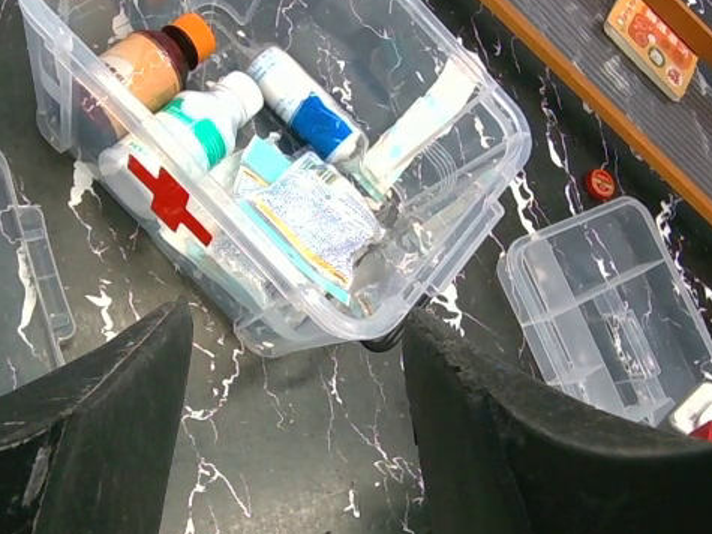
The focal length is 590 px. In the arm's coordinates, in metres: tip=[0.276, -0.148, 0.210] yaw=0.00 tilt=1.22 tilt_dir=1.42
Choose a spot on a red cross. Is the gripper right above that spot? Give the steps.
Red cross: at (170, 197)
Where the gripper would land: (162, 384)
Offset right in the picture ≈ -0.013 m
Offset up in the picture ≈ 0.083 m
Picture right, in the arm's axes = (cos(yaw), sin(yaw)) = (cos(0.00), sin(0.00)) = (1.000, 0.000)
Picture up, in the arm's axes = (-sin(yaw), cos(yaw)) = (0.000, 1.000)
Move = offset right × picture right + offset up × picture up = -0.013 × (1.000, 0.000) + 0.083 × (0.000, 1.000) = (-0.013, 0.083) m
New position = tip + move = (0.276, -0.148) + (-0.013, 0.083) = (0.263, -0.065) m
Length of the move = √((-0.013)² + 0.083²) = 0.084 m
Lined up (within 0.02 m)? 0.084 ≥ 0.02, so no
